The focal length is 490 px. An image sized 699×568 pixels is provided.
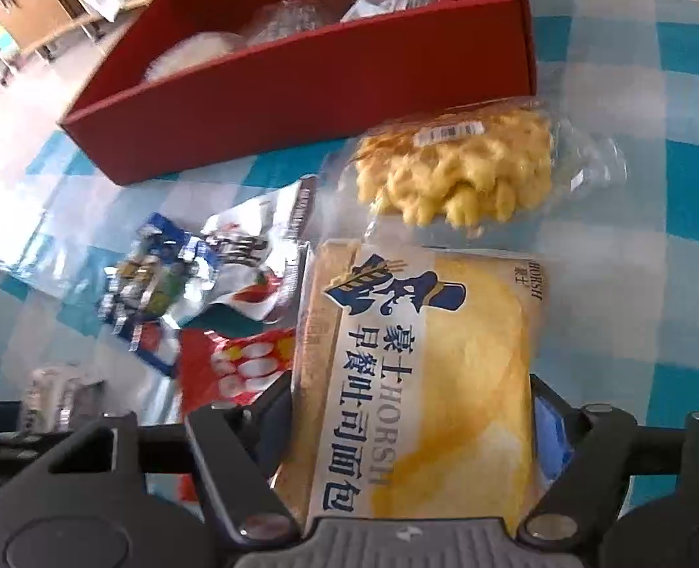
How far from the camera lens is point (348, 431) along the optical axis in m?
0.112

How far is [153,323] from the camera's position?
0.777ft

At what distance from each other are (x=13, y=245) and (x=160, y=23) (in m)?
0.233

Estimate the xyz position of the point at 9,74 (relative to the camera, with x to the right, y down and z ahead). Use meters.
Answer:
(-1.703, -0.981, 1.803)

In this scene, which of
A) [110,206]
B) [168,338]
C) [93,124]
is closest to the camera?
[168,338]

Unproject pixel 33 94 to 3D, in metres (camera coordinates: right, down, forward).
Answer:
(-1.219, -0.685, 1.465)

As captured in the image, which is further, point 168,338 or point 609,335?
point 168,338

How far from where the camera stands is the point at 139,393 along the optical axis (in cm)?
24.0

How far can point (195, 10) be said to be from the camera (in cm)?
36.8

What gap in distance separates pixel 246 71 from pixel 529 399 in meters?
0.198

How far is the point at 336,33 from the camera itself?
0.199 m

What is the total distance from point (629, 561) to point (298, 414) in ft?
0.276

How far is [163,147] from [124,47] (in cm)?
12.4

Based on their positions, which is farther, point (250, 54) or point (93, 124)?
point (93, 124)

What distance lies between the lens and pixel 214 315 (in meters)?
0.234

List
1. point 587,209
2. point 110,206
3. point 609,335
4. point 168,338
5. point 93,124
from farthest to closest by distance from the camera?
point 110,206 > point 93,124 > point 168,338 > point 587,209 > point 609,335

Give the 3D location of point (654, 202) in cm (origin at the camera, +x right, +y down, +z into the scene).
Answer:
(13.5, -3.6, 18.6)

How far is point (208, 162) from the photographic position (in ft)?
0.950

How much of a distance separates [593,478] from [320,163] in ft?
0.738

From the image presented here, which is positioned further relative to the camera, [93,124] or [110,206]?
[110,206]

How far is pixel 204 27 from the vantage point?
382mm

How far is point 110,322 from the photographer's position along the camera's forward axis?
0.259 m

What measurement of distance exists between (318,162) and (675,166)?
0.607 feet
